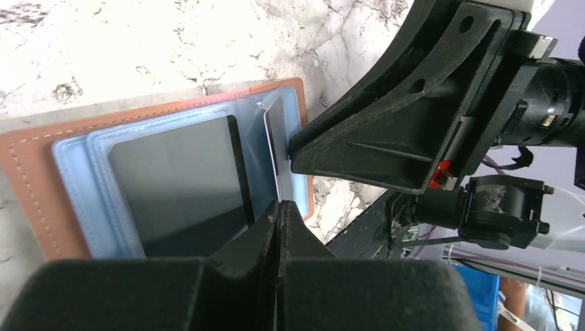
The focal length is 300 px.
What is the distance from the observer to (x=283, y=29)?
0.184 meters

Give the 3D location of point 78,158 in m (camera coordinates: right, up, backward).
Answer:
(-0.078, 0.004, -0.106)

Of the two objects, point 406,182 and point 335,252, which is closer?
point 406,182

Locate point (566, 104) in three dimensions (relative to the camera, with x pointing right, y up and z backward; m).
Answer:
(0.153, 0.037, -0.167)

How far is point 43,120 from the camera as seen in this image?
9.9cm

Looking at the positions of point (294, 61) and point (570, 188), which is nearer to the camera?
point (294, 61)

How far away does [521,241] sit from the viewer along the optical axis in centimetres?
34.0

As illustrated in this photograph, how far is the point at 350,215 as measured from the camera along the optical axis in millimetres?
293

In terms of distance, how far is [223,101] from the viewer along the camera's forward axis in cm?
15.4

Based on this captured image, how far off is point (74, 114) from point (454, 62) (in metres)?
0.156

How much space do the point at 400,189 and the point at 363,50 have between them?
0.151 meters

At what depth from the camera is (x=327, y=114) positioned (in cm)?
18.3

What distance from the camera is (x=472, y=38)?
0.129m

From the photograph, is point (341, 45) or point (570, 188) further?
point (570, 188)

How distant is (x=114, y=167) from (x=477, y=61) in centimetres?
16.3

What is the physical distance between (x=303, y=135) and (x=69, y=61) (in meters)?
0.120

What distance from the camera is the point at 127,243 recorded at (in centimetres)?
12.3
